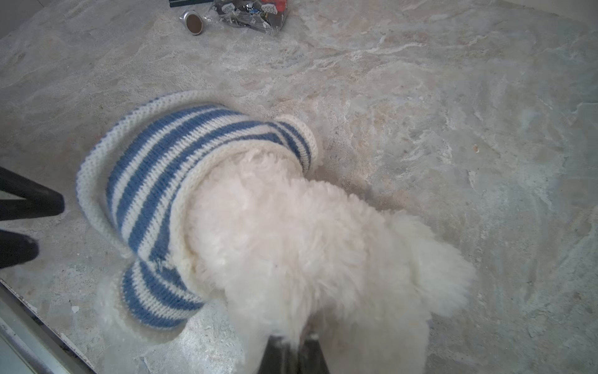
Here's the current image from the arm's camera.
[request] How big is the depth gap between the spot at pixel column 470, row 130 and the spot at pixel column 302, row 213?
[reply] 7.1 inches
